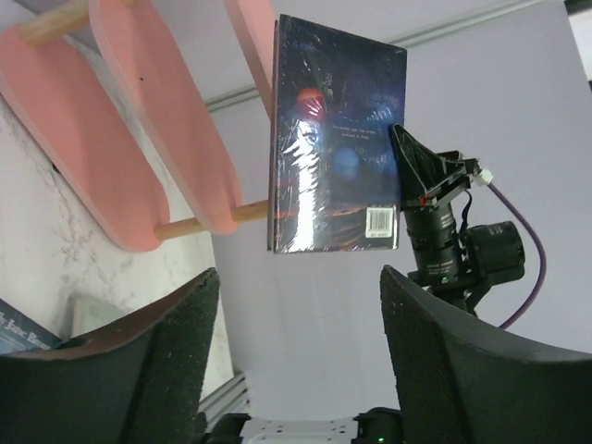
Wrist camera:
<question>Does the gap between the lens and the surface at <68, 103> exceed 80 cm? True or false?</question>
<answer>False</answer>
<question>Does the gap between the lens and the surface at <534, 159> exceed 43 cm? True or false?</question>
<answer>True</answer>
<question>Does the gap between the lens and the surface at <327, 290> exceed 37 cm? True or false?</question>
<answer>True</answer>
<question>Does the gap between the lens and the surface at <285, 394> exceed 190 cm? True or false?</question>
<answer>False</answer>
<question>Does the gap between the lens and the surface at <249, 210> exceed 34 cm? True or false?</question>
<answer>True</answer>
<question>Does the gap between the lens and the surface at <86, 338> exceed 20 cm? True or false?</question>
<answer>False</answer>
